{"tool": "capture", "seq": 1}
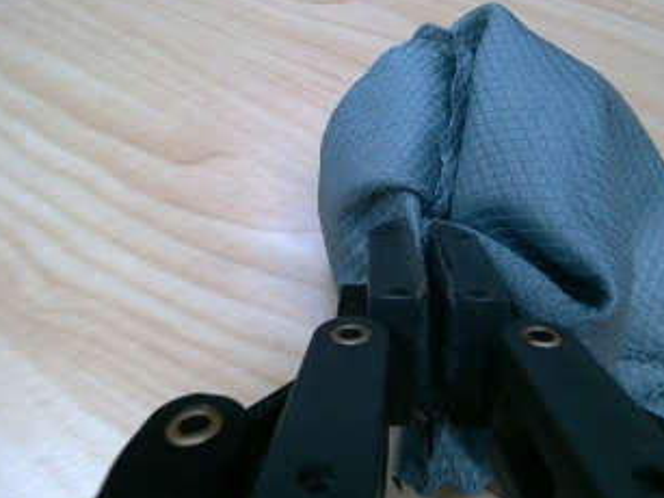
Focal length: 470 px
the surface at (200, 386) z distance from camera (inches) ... 5
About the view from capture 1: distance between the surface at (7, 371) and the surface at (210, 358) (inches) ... 2
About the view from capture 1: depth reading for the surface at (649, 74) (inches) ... 7
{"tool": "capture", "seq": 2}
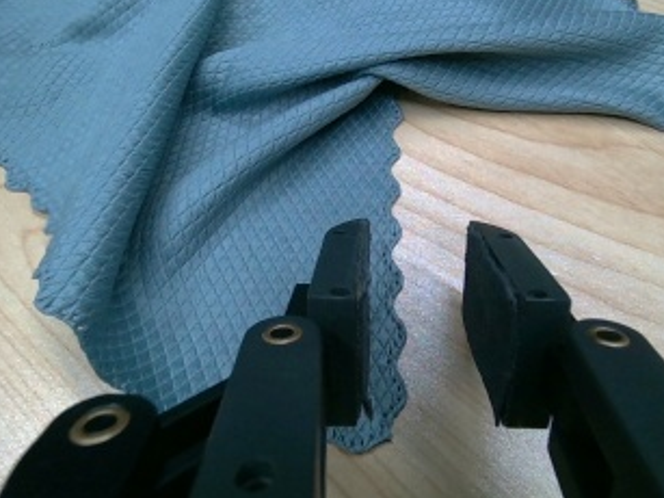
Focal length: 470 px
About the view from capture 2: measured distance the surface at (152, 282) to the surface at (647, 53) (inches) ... 6
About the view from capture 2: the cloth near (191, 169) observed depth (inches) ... 5
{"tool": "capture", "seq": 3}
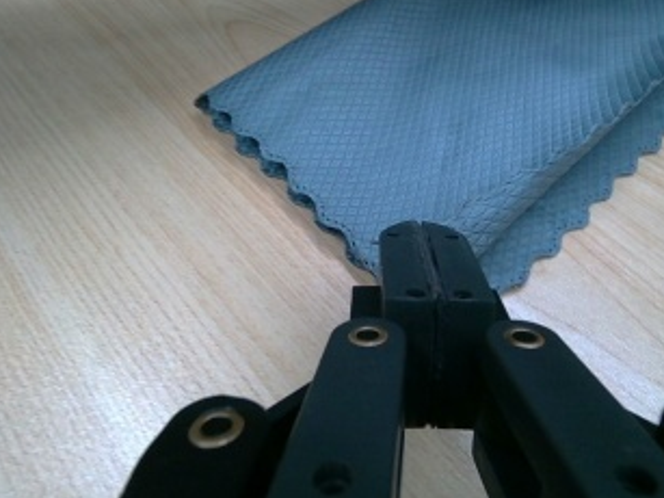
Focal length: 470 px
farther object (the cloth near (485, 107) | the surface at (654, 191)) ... cloth near (485, 107)
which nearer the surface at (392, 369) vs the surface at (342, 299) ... surface at (392, 369)
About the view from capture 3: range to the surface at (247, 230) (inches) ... 5
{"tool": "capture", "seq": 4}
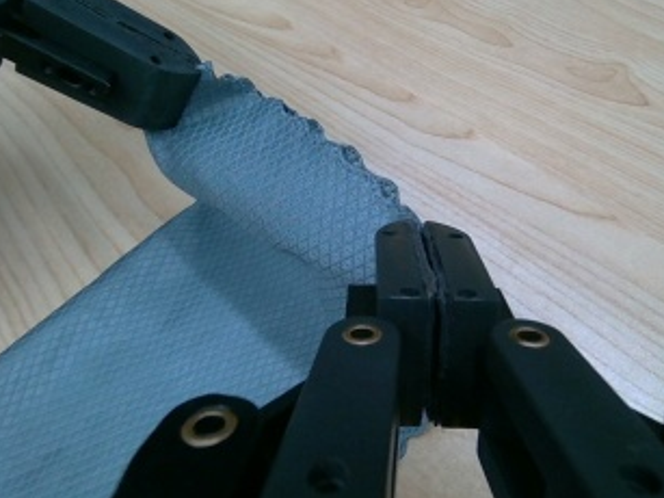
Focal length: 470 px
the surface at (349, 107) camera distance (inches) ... 8
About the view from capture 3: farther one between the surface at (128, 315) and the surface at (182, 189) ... surface at (182, 189)
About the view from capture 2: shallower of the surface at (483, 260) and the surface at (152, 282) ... surface at (483, 260)
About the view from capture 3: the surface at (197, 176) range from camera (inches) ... 6
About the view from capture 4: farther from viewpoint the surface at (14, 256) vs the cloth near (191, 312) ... surface at (14, 256)
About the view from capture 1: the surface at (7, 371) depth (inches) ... 5
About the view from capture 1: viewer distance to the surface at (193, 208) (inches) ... 6
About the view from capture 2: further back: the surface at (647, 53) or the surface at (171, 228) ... surface at (647, 53)
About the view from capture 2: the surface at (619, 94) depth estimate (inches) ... 5
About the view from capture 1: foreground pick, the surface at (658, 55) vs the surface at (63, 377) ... surface at (63, 377)
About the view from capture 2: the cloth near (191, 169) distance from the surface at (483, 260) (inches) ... 3
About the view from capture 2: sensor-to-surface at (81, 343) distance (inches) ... 4
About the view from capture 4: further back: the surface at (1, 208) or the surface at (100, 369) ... surface at (1, 208)
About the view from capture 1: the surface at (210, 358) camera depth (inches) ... 5
